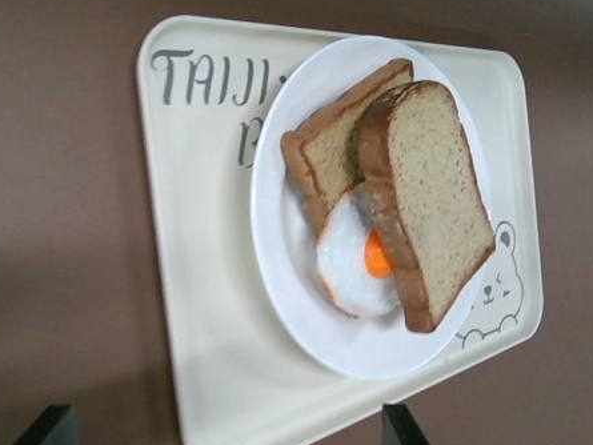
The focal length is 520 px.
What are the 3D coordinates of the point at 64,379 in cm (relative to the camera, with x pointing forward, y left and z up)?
(24.7, 11.5, -7.7)

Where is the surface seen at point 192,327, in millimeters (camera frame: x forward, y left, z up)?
(290, 59, -59)

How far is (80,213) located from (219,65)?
12.0 centimetres

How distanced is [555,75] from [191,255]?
0.459 meters

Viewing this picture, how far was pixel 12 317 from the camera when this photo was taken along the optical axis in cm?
23.3

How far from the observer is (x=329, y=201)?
316 mm

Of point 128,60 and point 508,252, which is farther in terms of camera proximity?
point 508,252

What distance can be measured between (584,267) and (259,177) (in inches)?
18.21

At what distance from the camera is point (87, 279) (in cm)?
25.5

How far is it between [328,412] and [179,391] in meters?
0.118

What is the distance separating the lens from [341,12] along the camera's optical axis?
370 mm

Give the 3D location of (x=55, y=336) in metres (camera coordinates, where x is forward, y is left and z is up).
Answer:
(0.245, 0.118, -0.056)

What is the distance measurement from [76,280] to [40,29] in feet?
0.410

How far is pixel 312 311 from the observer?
1.071ft

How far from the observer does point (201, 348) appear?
0.961 ft

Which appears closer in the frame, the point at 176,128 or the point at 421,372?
the point at 176,128

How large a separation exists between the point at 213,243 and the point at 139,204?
5.0cm

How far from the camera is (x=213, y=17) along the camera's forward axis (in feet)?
1.001

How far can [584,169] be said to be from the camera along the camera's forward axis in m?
0.593

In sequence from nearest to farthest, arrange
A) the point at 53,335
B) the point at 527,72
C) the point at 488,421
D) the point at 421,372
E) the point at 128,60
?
the point at 53,335 → the point at 128,60 → the point at 421,372 → the point at 488,421 → the point at 527,72

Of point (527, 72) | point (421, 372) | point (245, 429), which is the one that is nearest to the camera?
point (245, 429)

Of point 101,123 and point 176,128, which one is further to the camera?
point 176,128

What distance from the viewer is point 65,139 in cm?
25.0
